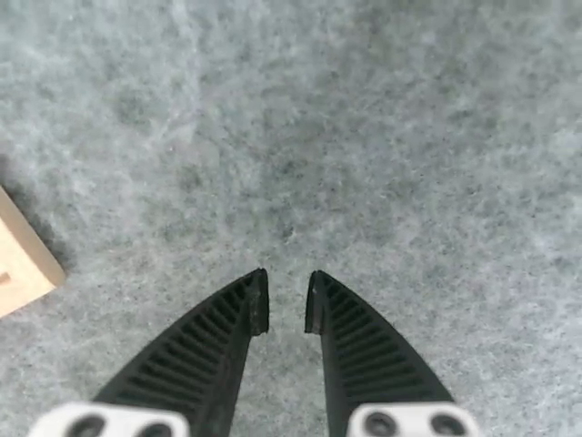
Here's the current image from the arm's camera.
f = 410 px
### Depth reading at pixel <385, 45>, in cm?
12.0 cm

### Which object, pixel <219, 372> or pixel <544, 45>, has more distance to the camera?
Pixel <544, 45>

### Could you estimate how far pixel <556, 413> is from the camera, in cm?
15.9 cm

### Depth to pixel <503, 107>, please. I need it in cm.
12.6 cm

